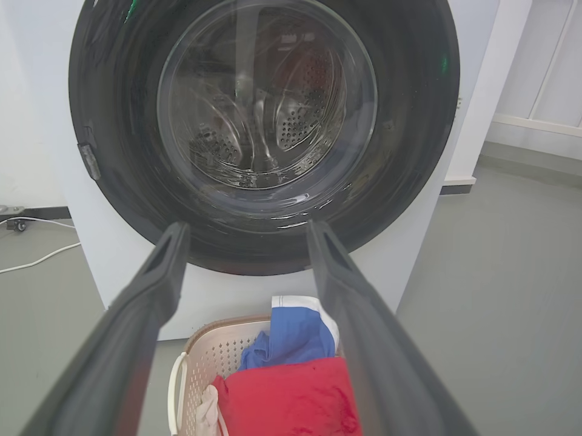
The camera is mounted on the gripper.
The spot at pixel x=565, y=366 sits 26.2 in from the camera.
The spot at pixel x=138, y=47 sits 12.6 in from the camera.
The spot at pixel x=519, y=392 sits 24.1 in from the camera.
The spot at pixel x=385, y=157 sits 17.6 in from the camera.
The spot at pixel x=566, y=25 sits 53.7 in from the camera.
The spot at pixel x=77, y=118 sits 13.0 in from the camera.
